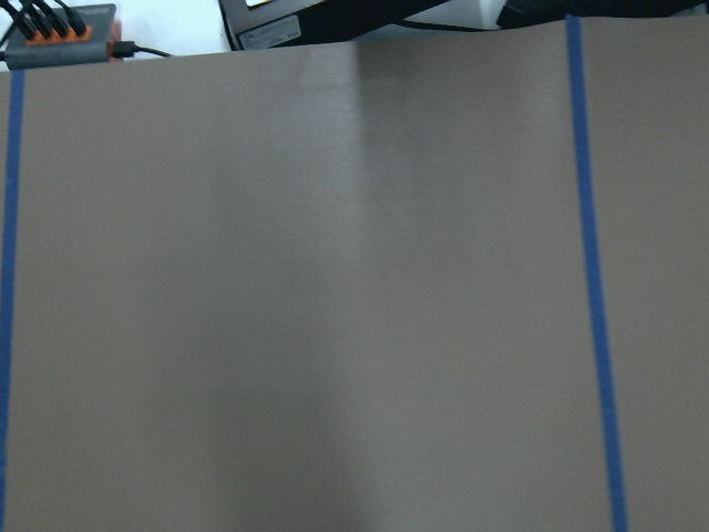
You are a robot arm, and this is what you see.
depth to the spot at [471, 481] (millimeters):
330
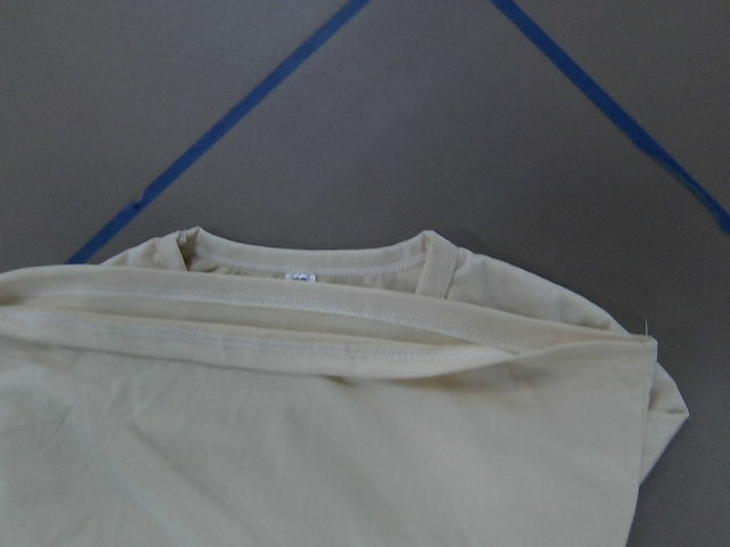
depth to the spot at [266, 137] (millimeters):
350
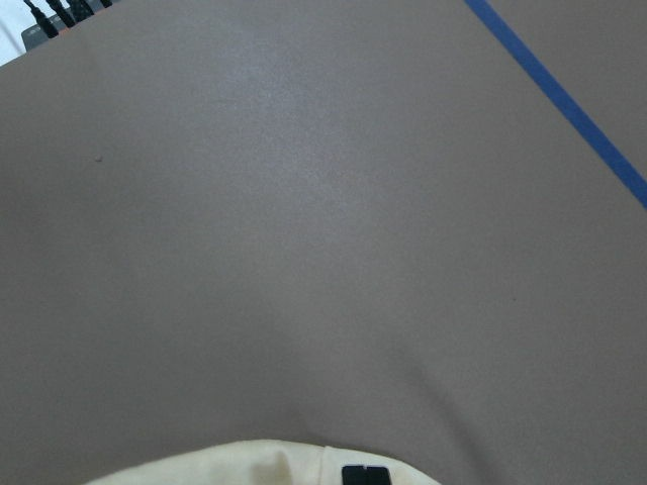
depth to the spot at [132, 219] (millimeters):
230
